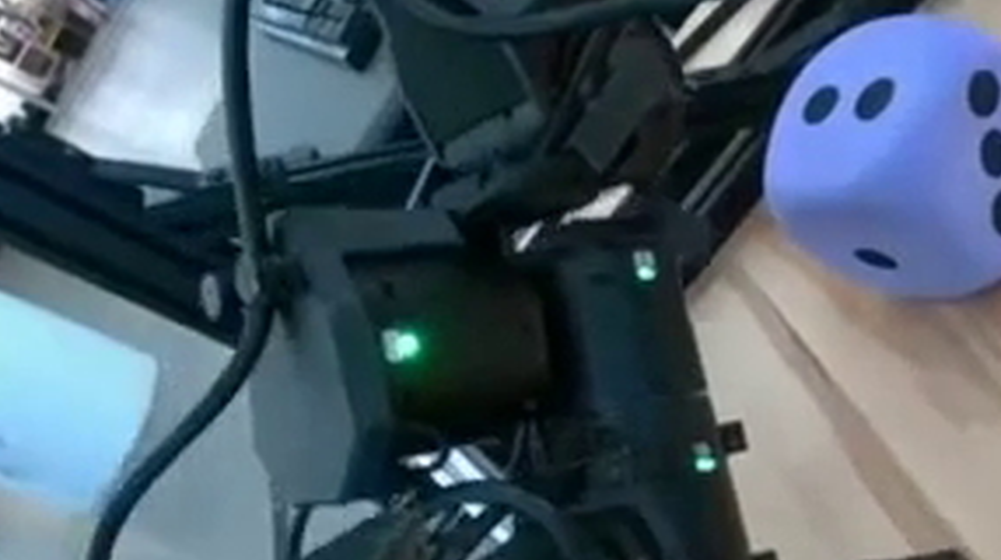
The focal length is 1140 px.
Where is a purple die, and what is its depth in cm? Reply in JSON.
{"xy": [915, 152], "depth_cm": 38.5}
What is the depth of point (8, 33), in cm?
465.8
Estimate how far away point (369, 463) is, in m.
0.282
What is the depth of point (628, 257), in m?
0.329
